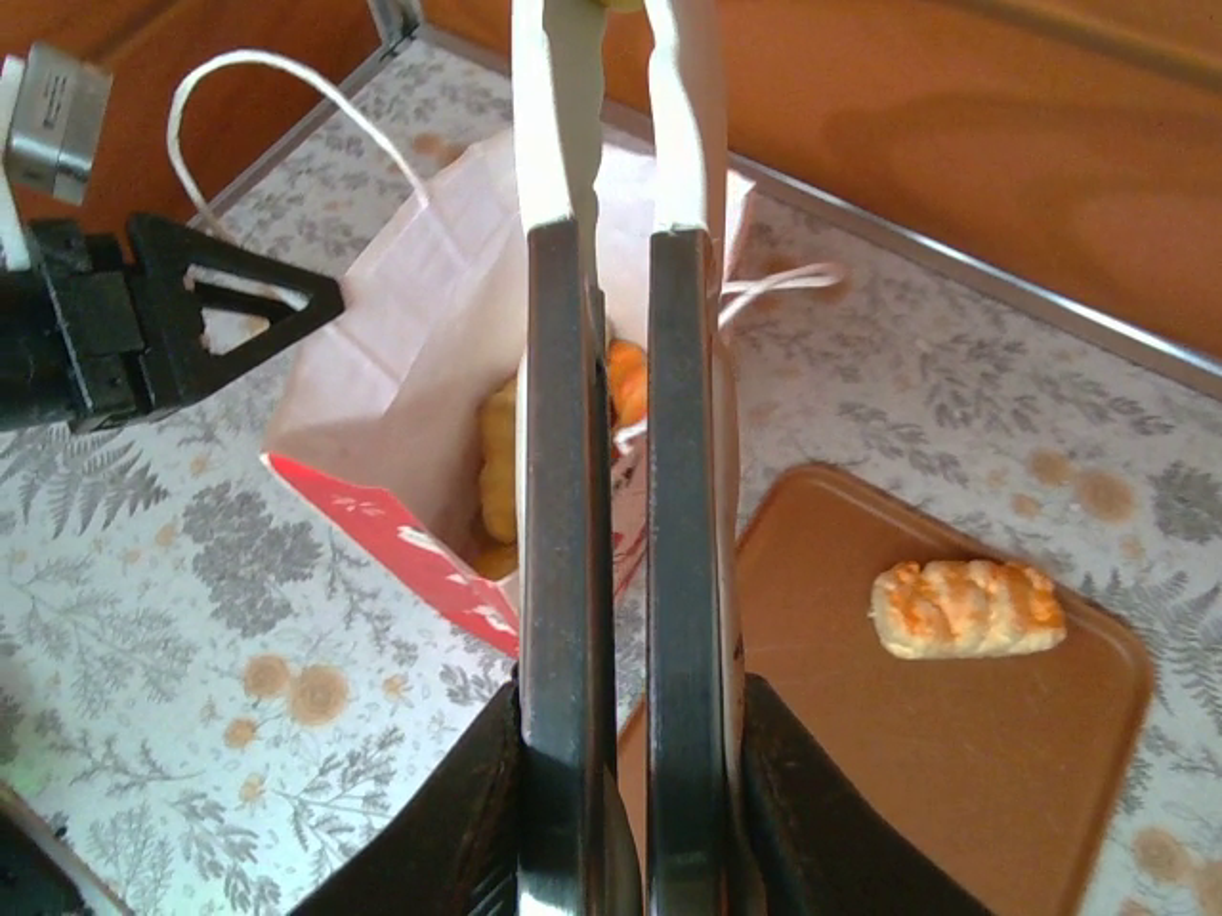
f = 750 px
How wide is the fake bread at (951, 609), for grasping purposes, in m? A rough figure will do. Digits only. 0.06
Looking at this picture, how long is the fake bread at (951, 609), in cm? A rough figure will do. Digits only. 11
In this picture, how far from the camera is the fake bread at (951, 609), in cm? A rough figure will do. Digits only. 46
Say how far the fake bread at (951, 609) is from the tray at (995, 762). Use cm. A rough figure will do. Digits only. 10
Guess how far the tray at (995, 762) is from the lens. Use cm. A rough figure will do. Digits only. 46
